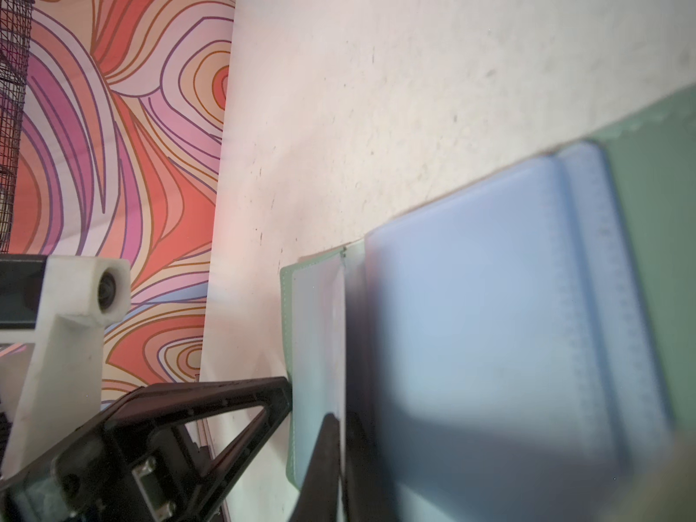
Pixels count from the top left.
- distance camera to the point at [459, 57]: 85 mm
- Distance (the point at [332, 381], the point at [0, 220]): 588 mm
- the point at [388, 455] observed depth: 92 mm
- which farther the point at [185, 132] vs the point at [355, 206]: the point at [185, 132]
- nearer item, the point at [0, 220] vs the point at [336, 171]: the point at [336, 171]
